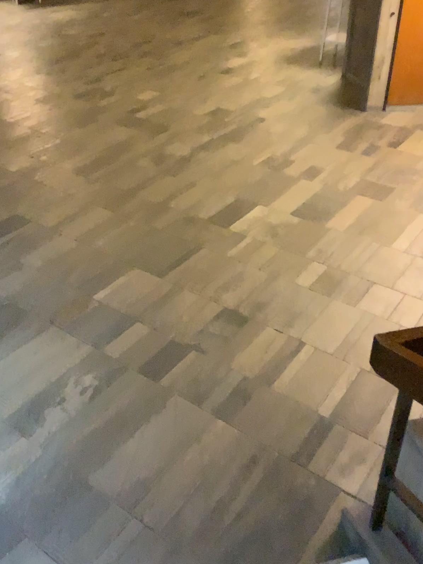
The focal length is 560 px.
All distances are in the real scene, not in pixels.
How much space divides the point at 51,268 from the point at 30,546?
6.29 ft

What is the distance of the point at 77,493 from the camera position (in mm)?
2422

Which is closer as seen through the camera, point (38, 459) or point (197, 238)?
point (38, 459)

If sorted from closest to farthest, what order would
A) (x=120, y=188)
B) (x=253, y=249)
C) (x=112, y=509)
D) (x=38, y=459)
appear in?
(x=112, y=509) < (x=38, y=459) < (x=253, y=249) < (x=120, y=188)

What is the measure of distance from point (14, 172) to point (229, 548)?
381 centimetres

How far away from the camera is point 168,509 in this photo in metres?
2.36

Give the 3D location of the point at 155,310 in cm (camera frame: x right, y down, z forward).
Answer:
(-34, 17, 339)

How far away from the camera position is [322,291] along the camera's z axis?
3513 millimetres

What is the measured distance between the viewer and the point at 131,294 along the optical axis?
139 inches

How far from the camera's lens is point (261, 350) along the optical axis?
3.10 meters

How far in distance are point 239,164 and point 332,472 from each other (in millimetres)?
3082

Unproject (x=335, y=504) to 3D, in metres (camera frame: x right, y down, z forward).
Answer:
(0.51, 0.92, 2.36)

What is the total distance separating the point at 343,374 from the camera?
2.94 metres

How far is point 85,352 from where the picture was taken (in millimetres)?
3105

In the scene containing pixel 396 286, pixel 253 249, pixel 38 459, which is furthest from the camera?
pixel 253 249

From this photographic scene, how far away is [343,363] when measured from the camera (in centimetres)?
300

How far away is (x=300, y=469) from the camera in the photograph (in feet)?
8.19

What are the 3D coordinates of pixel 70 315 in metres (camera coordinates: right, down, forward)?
(-0.84, 0.20, 3.36)

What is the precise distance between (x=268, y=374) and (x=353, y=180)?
2397 millimetres

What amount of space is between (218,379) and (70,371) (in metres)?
0.78

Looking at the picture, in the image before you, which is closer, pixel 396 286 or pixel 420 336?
pixel 420 336

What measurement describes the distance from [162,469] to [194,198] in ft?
8.11

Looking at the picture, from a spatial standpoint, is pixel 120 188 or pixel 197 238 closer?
pixel 197 238
